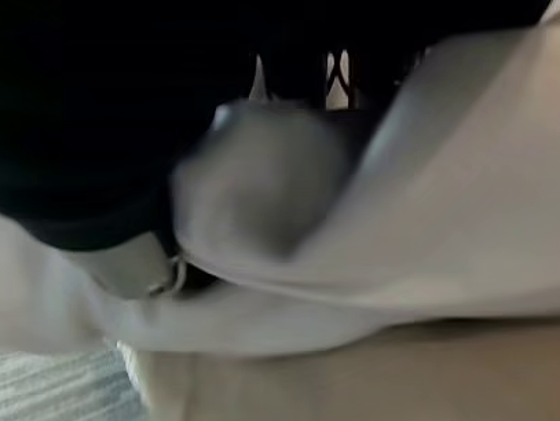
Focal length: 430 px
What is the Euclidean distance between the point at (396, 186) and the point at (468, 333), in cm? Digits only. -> 4.2
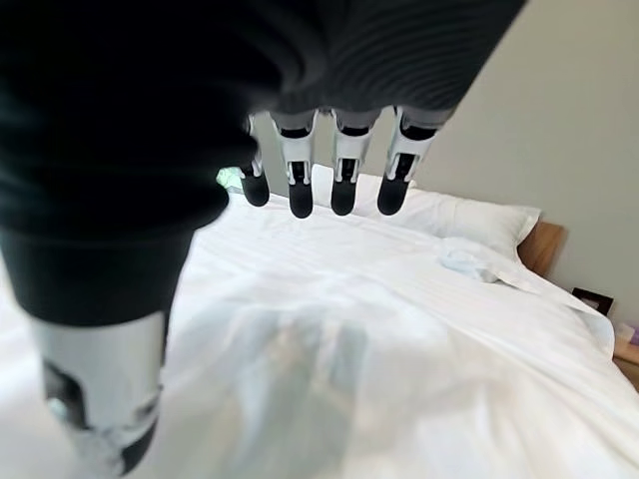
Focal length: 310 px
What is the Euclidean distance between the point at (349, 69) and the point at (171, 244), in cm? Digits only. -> 6.4
